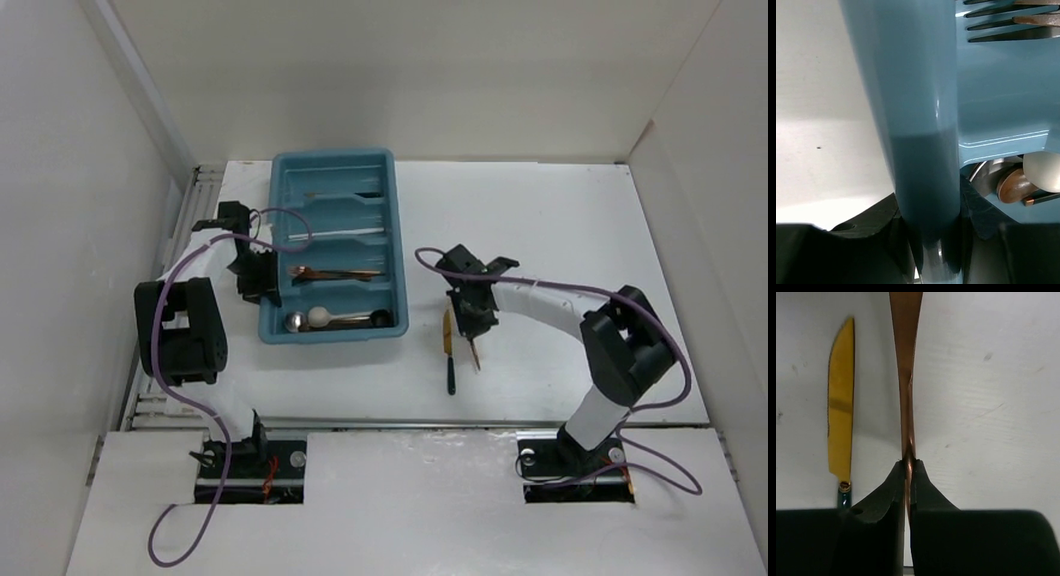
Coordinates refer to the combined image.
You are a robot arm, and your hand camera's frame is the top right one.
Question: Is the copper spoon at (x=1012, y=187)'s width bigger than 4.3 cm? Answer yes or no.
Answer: No

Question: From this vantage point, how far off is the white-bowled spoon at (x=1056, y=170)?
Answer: 18 cm

